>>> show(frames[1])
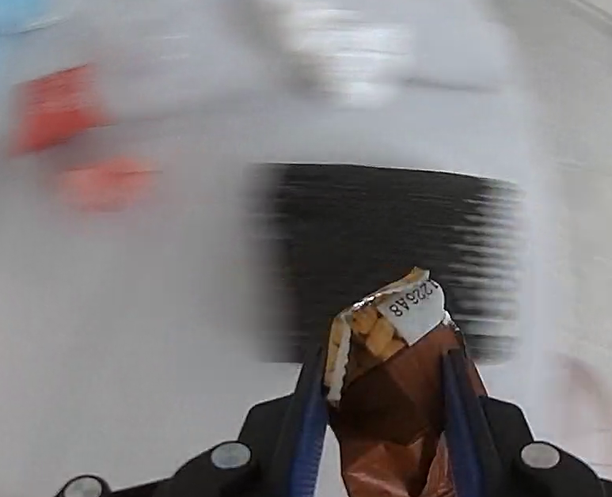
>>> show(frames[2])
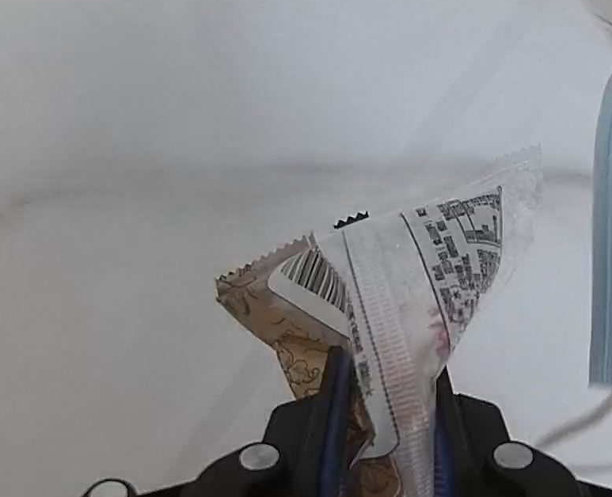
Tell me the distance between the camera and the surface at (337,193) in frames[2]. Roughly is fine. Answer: 28 centimeters
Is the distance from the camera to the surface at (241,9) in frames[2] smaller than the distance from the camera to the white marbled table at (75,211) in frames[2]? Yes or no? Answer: No
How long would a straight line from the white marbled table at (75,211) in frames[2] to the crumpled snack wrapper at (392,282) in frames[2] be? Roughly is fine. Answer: 22 centimeters
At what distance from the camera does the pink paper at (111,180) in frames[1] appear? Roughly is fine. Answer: 24 centimeters
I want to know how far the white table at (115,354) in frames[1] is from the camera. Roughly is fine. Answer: 23 centimeters
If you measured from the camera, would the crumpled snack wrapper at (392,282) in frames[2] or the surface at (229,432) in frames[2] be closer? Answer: The crumpled snack wrapper at (392,282) in frames[2]
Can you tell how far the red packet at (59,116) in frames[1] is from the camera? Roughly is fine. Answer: 25 centimeters
